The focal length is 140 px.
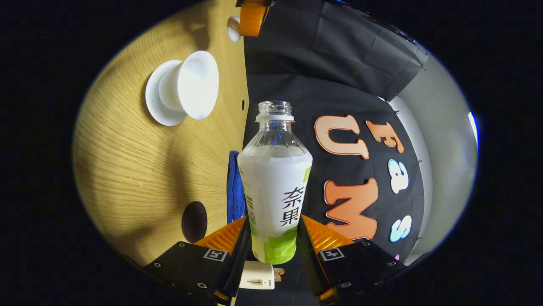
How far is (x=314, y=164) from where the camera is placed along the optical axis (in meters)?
0.541

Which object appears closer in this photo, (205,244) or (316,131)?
(205,244)

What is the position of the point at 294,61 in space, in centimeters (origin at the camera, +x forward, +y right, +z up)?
(57.5, 12.3, 59.8)

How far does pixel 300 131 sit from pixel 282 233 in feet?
1.804

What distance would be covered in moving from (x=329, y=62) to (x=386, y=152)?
70.5 cm

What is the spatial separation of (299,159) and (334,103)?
79.3cm

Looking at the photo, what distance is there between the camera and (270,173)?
0.281 feet

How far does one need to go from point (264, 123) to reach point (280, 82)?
63.9 centimetres

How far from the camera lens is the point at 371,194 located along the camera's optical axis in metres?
0.474

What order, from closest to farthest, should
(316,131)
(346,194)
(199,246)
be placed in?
1. (199,246)
2. (346,194)
3. (316,131)

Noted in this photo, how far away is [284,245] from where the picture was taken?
11.0cm

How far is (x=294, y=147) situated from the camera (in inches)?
3.75

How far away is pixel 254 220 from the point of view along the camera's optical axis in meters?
0.107

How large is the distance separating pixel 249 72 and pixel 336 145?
0.600 metres

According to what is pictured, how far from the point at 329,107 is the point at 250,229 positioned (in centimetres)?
77.4

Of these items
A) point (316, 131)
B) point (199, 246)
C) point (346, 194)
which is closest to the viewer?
point (199, 246)

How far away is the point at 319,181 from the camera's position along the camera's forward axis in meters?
0.510

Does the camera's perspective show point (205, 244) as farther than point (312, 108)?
No

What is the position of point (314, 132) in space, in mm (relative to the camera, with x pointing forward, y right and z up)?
(605, 201, 128)

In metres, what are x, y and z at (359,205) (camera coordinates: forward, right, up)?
(0.450, 0.371, -0.236)

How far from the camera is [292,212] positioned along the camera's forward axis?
100 millimetres

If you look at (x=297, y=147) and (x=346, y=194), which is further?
(x=346, y=194)

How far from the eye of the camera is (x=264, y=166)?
85 mm
